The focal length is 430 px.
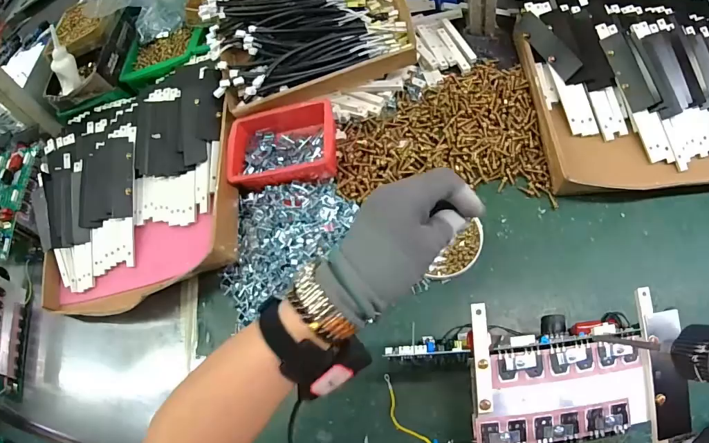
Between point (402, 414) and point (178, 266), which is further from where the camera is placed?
point (178, 266)

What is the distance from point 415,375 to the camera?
0.453 meters

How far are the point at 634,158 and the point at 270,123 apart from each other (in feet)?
1.658

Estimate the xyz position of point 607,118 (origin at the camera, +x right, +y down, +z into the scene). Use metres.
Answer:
(0.340, -0.143, 0.494)

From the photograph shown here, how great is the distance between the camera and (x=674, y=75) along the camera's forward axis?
0.447m

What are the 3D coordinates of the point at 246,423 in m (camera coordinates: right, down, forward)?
(-0.089, 0.155, 0.297)

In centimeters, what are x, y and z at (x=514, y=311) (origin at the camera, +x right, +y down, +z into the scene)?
(18.0, 10.3, 45.2)

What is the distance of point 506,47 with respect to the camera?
60.5 cm

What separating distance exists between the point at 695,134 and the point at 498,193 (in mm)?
315

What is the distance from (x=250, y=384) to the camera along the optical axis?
11.67 inches

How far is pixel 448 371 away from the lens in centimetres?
45.1

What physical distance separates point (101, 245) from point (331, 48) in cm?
46.5

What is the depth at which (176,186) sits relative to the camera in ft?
1.925

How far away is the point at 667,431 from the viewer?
0.849 feet

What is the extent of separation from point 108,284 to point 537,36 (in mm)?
748

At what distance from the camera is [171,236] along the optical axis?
1.873 ft

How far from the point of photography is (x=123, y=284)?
57.4cm

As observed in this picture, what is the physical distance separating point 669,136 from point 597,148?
116 millimetres

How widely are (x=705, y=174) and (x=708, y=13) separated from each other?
0.320 metres
